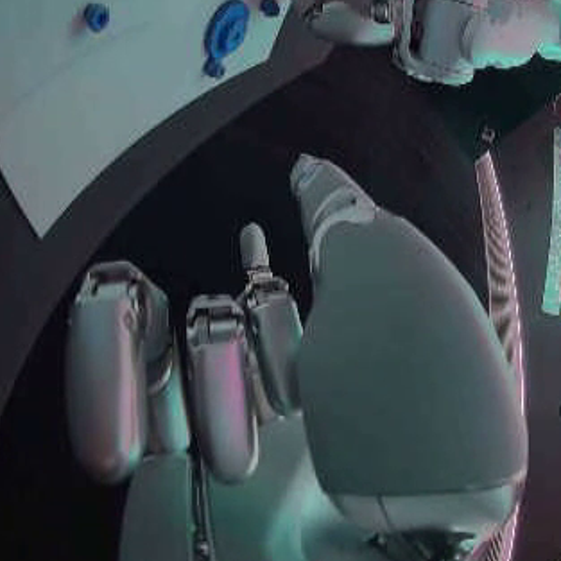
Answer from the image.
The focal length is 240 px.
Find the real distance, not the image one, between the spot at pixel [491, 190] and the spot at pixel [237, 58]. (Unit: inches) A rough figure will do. 99 in.
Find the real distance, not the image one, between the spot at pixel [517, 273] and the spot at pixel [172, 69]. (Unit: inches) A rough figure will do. 80 in.
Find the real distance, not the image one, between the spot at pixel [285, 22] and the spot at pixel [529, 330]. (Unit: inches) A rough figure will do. 69 in.
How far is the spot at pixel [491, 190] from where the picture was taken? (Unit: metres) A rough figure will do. 1.66 m.
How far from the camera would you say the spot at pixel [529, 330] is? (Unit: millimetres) 948 mm.
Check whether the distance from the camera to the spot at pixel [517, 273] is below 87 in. Yes.
